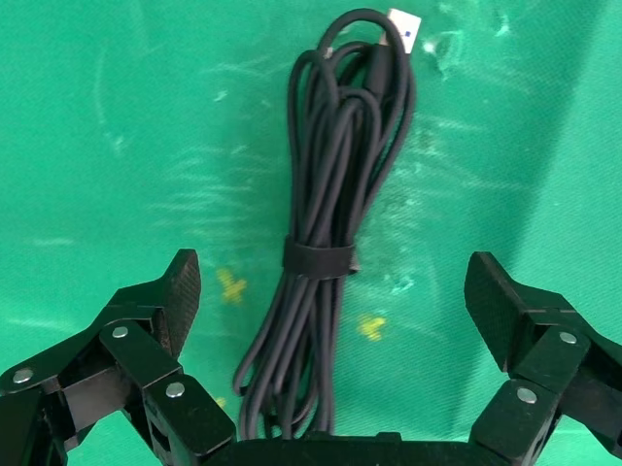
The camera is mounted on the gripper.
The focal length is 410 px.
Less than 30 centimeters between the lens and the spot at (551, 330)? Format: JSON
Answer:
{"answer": true}
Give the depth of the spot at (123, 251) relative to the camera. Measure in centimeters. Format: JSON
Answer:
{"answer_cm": 20.4}
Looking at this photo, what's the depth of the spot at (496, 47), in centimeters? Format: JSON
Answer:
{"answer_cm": 17.1}
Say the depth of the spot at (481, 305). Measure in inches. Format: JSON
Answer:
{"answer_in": 5.7}
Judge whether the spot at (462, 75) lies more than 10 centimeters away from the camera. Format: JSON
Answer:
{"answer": true}
